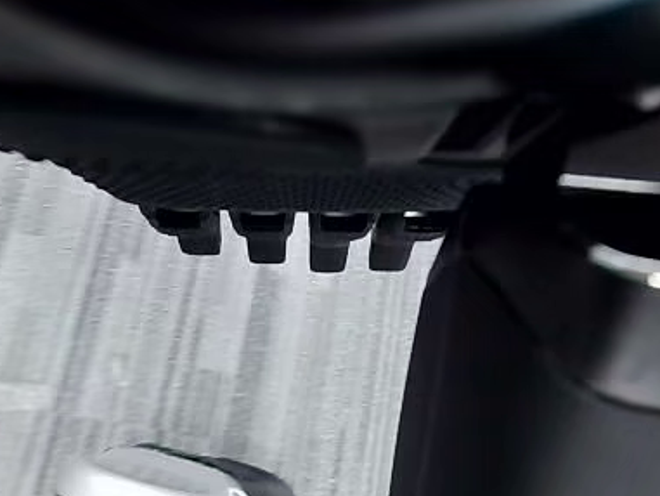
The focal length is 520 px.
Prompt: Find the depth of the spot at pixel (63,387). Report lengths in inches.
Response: 20.3 in

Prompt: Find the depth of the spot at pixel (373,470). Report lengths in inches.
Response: 24.6 in

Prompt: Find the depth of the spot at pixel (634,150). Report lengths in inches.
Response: 2.0 in

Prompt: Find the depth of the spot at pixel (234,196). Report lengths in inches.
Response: 3.0 in

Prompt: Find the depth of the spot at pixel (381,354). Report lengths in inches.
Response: 26.9 in

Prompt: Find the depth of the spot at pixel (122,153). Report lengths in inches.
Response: 2.4 in

